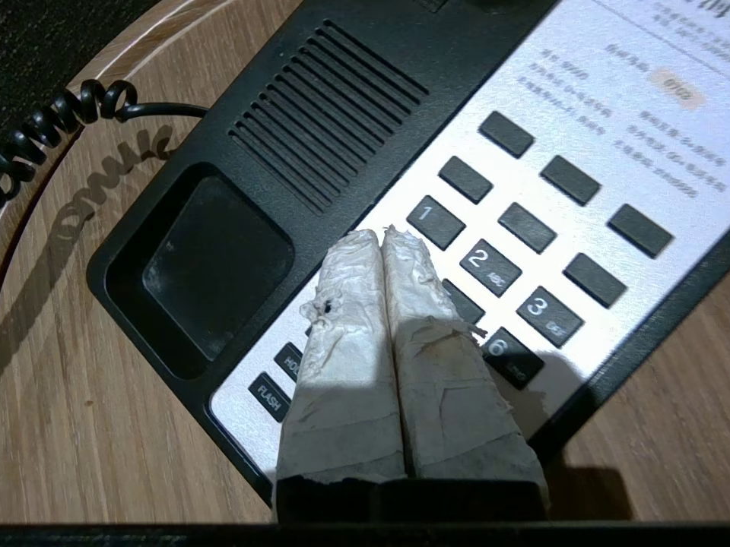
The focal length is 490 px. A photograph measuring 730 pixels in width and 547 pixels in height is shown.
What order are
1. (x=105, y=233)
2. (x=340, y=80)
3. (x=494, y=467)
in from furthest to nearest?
1. (x=105, y=233)
2. (x=340, y=80)
3. (x=494, y=467)

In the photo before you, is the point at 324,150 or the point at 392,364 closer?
the point at 392,364

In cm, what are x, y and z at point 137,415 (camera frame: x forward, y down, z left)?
(18.2, 5.4, 8.8)

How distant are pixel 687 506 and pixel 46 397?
23.9 cm

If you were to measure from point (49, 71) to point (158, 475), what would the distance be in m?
0.365

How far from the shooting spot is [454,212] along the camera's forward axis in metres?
0.147

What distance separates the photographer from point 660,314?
0.131m

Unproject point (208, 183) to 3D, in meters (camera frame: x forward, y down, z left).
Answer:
(0.174, -0.033, 0.057)

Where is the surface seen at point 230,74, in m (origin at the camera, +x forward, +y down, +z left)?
(0.227, -0.094, 0.064)

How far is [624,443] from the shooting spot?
168 mm

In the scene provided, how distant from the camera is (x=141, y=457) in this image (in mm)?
178

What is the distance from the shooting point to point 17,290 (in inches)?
8.28

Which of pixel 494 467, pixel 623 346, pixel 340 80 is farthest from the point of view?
pixel 340 80

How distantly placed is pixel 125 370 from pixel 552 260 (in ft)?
0.528

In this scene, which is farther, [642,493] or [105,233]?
[105,233]

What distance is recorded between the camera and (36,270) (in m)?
0.212

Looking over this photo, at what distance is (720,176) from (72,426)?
0.234 meters

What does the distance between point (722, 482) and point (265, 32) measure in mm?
254

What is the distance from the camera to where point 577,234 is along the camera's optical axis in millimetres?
138

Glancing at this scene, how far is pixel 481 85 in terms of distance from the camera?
0.498 ft

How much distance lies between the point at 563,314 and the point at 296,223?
3.27 inches

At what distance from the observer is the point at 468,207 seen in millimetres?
146
